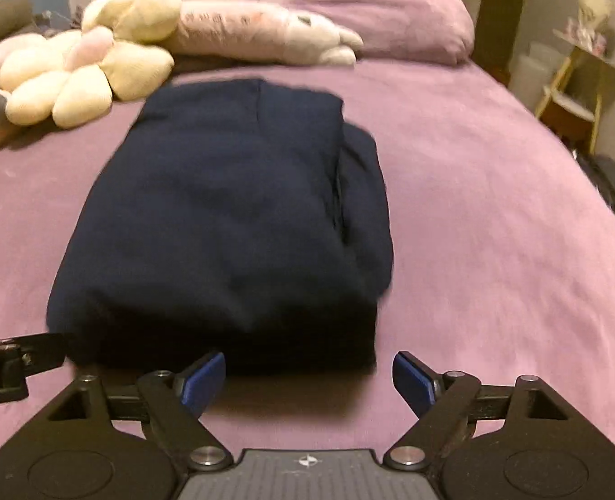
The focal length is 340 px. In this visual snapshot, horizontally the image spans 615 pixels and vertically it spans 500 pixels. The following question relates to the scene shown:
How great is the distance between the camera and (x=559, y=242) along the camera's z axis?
0.323 meters

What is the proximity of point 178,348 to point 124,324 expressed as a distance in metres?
0.040

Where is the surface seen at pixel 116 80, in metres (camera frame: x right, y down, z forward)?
(-0.421, -0.388, 0.600)

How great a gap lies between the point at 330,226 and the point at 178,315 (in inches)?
3.47

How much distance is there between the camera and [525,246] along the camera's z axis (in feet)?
1.047

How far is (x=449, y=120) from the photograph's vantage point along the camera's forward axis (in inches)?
20.47

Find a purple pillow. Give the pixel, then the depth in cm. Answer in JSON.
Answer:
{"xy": [385, 20], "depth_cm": 70.8}

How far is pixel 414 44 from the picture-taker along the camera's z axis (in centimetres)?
72.7

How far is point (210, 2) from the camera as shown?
0.632 meters

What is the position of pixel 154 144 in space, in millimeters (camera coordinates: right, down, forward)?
(-133, -94, 264)

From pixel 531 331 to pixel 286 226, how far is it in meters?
0.240

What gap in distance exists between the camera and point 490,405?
78mm

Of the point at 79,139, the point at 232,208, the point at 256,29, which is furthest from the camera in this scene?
the point at 256,29

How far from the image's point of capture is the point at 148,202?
0.205m

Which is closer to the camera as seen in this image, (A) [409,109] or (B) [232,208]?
(B) [232,208]

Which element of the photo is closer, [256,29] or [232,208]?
[232,208]

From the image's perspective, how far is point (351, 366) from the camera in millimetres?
223

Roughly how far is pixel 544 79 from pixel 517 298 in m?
2.209
